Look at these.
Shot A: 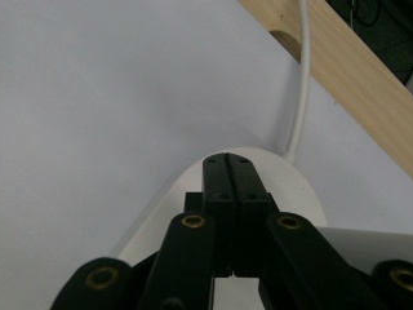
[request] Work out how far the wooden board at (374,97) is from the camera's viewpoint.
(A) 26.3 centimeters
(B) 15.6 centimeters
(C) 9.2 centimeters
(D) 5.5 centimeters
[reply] (A)
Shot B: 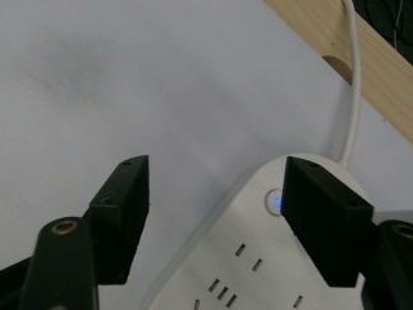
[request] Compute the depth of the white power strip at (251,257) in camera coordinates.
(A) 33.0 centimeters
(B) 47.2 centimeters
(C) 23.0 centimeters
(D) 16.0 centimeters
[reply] (D)
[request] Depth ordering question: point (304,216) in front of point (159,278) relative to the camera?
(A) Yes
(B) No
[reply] (A)
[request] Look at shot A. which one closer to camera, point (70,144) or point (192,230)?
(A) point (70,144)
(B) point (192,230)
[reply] (B)
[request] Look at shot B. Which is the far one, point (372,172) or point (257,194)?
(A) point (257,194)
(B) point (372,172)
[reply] (B)
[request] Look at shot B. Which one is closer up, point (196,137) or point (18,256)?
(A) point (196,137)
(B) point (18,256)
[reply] (B)
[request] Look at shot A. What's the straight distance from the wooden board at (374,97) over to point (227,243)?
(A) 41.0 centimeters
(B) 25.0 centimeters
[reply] (B)
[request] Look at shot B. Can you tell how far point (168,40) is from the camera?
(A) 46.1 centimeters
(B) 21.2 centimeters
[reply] (B)
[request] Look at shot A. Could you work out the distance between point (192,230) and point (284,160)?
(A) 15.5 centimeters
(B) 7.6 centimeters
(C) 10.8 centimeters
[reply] (C)
